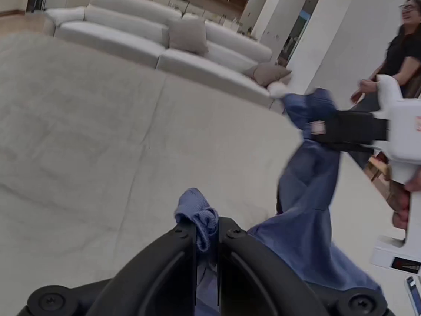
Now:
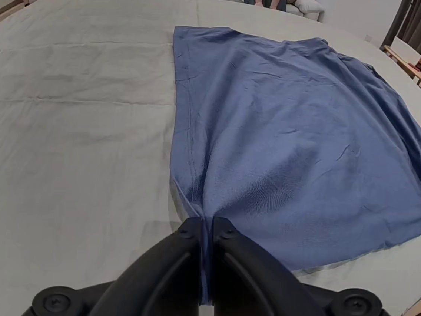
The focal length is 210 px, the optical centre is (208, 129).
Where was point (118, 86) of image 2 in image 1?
[52, 181]
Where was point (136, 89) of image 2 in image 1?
[68, 189]
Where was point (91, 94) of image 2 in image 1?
[28, 182]
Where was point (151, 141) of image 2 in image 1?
[68, 252]
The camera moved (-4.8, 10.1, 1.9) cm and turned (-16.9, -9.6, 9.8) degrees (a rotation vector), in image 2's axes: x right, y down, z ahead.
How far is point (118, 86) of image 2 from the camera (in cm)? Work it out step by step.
Same point in image 1: (52, 181)
Lens distortion: too large to triangulate
Depth ≈ 31.5 cm
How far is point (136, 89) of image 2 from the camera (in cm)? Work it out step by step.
Same point in image 1: (68, 189)
Lens distortion: too large to triangulate
Depth ≈ 31.6 cm
